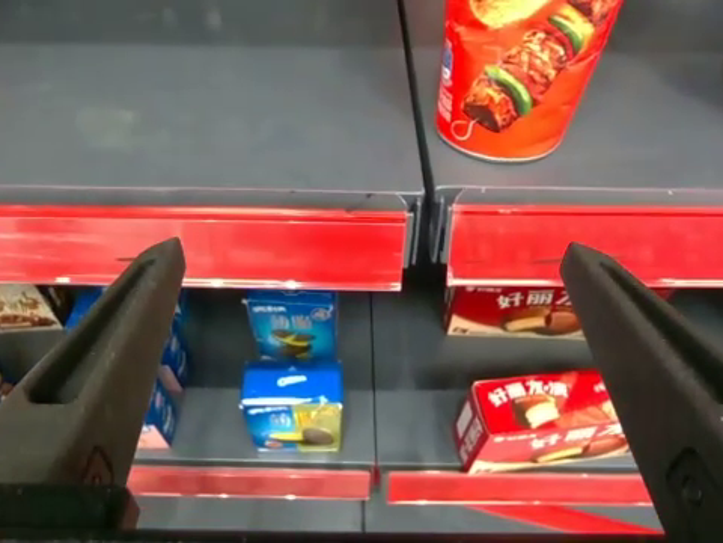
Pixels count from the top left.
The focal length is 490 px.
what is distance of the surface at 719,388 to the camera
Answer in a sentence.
The depth of the surface at 719,388 is 8.2 cm.
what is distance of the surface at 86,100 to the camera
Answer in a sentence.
The depth of the surface at 86,100 is 26.7 cm.
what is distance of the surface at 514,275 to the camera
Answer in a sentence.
The depth of the surface at 514,275 is 23.9 cm.
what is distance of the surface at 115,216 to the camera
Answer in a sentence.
The depth of the surface at 115,216 is 22.2 cm.
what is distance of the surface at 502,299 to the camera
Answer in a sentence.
The depth of the surface at 502,299 is 59.2 cm.
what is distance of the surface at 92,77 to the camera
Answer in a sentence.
The depth of the surface at 92,77 is 28.0 cm.
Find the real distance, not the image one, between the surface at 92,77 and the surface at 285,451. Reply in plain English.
Straight-line distance, the surface at 92,77 to the surface at 285,451: 40.6 cm.
